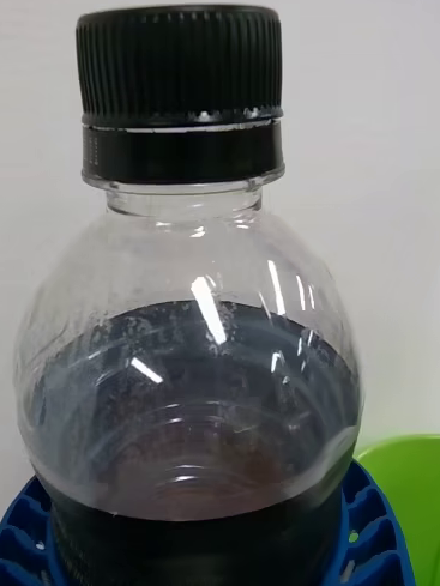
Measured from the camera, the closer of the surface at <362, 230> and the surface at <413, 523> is the surface at <362, 230>.
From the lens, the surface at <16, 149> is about 18 cm away.
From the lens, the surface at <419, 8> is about 26 cm away.
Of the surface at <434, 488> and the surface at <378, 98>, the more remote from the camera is the surface at <434, 488>.
